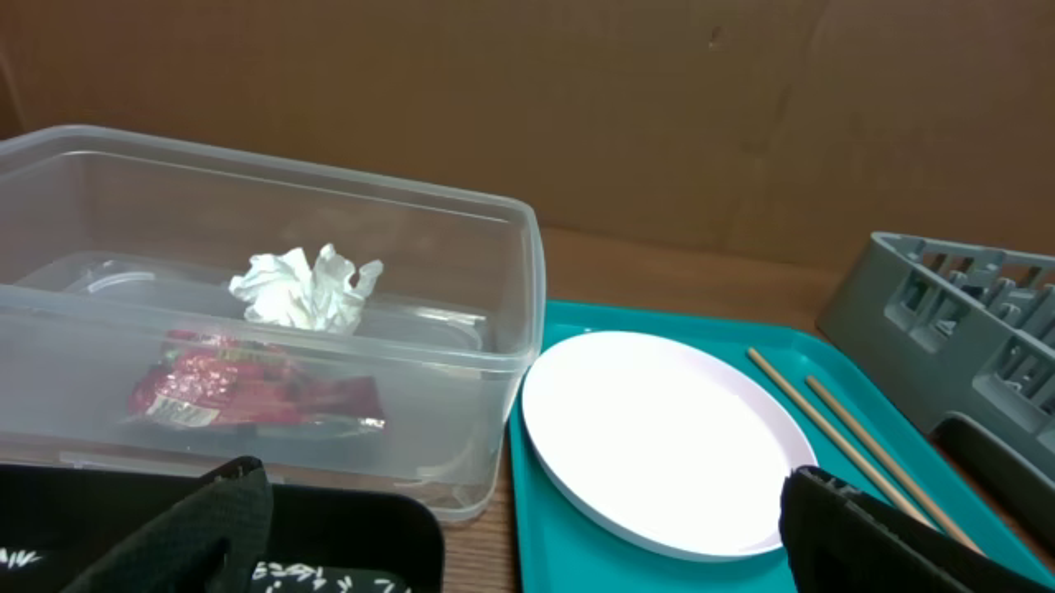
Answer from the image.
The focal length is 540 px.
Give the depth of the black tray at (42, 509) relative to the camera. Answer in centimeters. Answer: Around 21.6 centimetres.
